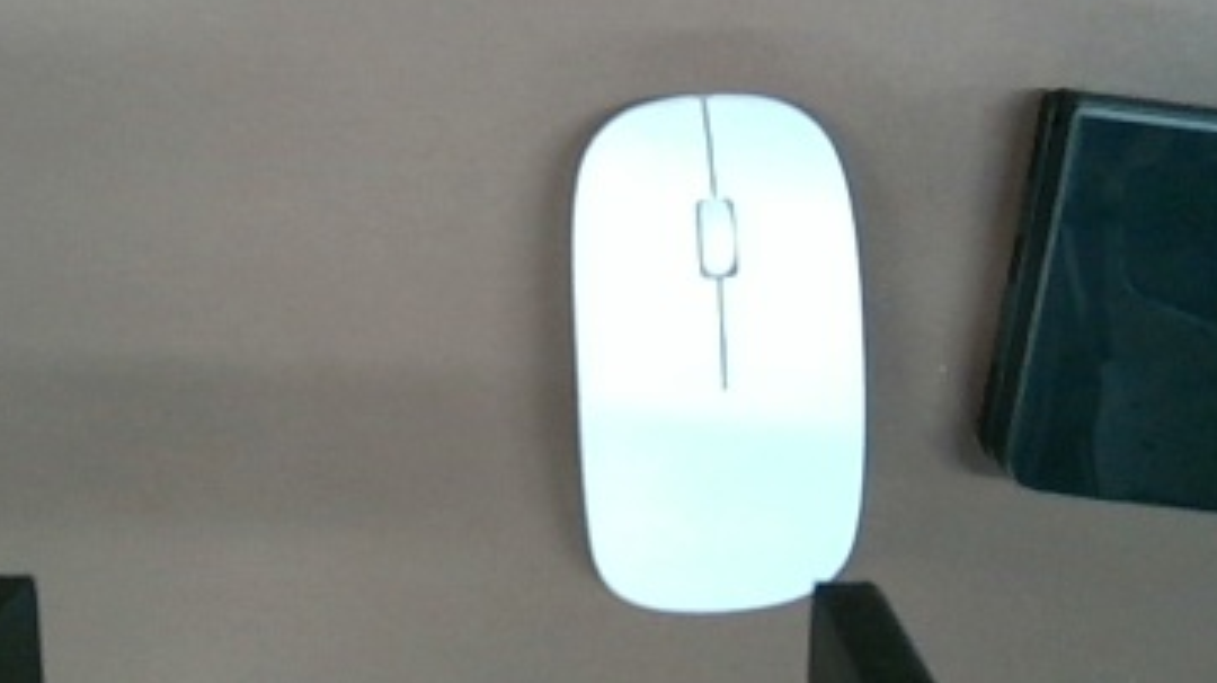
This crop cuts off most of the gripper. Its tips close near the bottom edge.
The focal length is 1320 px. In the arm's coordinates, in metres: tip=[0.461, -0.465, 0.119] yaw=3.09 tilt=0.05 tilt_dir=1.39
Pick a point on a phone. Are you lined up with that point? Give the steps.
Phone: pixel (1201, 309)
Where the gripper would land: (464, 373)
Offset right in the image: about 0.154 m
Offset up in the image: about 0.013 m
Image right, in the arm's axes = (cos(yaw), sin(yaw)) = (cos(3.09), sin(3.09)) = (-0.999, 0.052)
Image up, in the arm's axes = (-sin(yaw), cos(yaw)) = (-0.052, -0.999)
Move = offset right * image right + offset up * image up = 0.154 * (-0.999, 0.052) + 0.013 * (-0.052, -0.999) = (-0.155, -0.005) m
Target = tip + move = (0.461, -0.465) + (-0.155, -0.005) = (0.306, -0.470) m
Length of the move = sqrt((-0.155)^2 + (-0.005)^2) = 0.155 m
Lined up (within 0.02 m)? 0.155 >= 0.02, so no
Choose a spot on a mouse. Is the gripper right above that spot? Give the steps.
Mouse: pixel (718, 353)
Where the gripper would land: (464, 373)
Offset right in the image: about 0.051 m
Offset up in the image: about 0.011 m
Image right, in the arm's axes = (cos(yaw), sin(yaw)) = (cos(3.09), sin(3.09)) = (-0.999, 0.052)
Image up, in the arm's axes = (-sin(yaw), cos(yaw)) = (-0.052, -0.999)
Move = offset right * image right + offset up * image up = 0.051 * (-0.999, 0.052) + 0.011 * (-0.052, -0.999) = (-0.052, -0.008) m
Target = tip + move = (0.461, -0.465) + (-0.052, -0.008) = (0.409, -0.473) m
Length of the move = sqrt((-0.052)^2 + (-0.008)^2) = 0.053 m
Lined up (within 0.02 m)? 0.053 >= 0.02, so no
